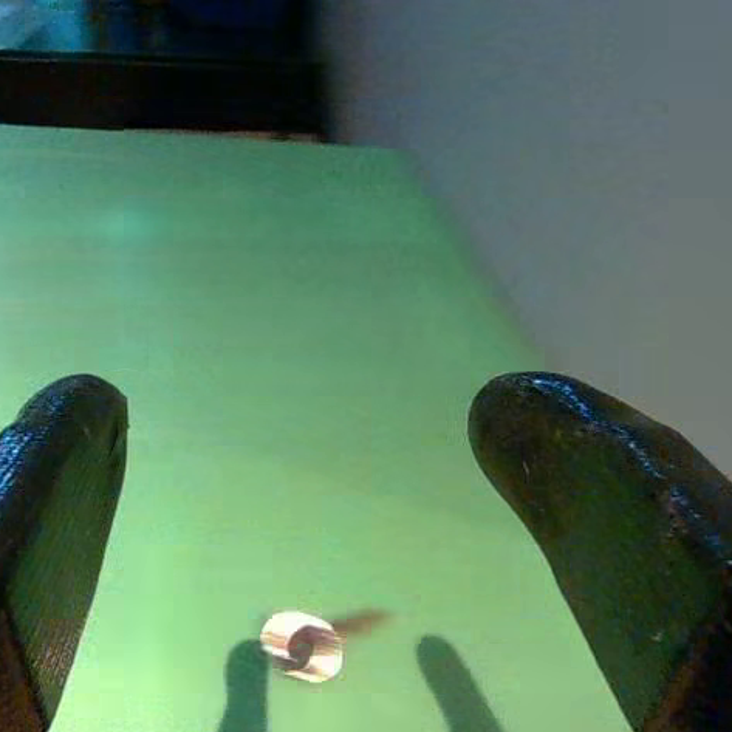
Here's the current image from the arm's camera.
How wide is the keys located at [301, 643] from the gripper's point of view (inches)?

1.2

How far off is the keys located at [301, 643] from whoever took this picture (inches)?

9.5

